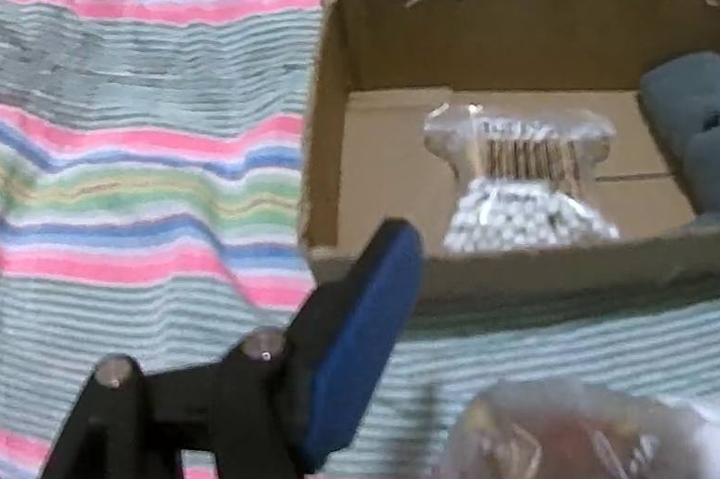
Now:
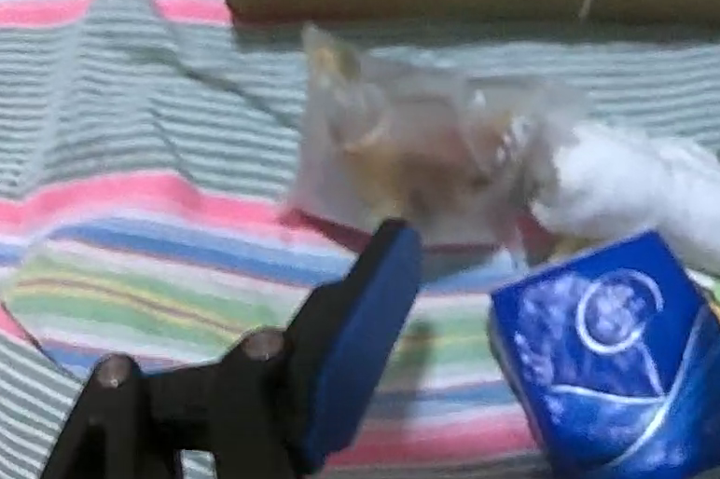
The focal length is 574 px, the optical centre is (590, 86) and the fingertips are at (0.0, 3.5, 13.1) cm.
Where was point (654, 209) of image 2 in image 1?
out of view
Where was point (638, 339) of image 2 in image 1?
out of view
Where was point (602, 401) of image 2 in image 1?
out of view
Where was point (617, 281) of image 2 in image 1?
out of view
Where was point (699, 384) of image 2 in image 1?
out of view
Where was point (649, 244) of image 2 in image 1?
out of view
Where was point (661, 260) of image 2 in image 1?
out of view
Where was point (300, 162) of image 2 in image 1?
[443, 468]
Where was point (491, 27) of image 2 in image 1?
[580, 302]
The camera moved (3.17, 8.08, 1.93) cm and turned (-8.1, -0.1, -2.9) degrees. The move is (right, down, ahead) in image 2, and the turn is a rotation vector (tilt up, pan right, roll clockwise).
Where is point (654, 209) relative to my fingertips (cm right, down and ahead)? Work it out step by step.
In image 1: out of view, so can't triangulate
Estimated depth ~ 16.7 cm
Right of the camera = (x - centre x) * depth / focal length = (654 - 590) * 16.7 / 574 = 1.9 cm
Down from the camera = (y - centre y) * depth / focal length = (209 - 86) * 16.7 / 574 = 3.6 cm
From the fingertips = (right, down, depth) - fingertips = (1.9, 3.6, 16.7) - (0.0, 3.5, 13.1) = (1.9, 0.1, 3.6) cm
Between the fingers? no
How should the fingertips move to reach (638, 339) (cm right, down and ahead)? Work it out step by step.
In image 1: out of view, so can't triangulate
Estimated depth ~ 14.0 cm
Right of the camera ~ 1.3 cm
Down from the camera ~ 6.7 cm
From the fingertips = (right, down, depth) - fingertips = (1.3, 6.7, 14.0) - (0.0, 3.5, 13.1) = (1.3, 3.2, 0.9) cm
Between the fingers? no
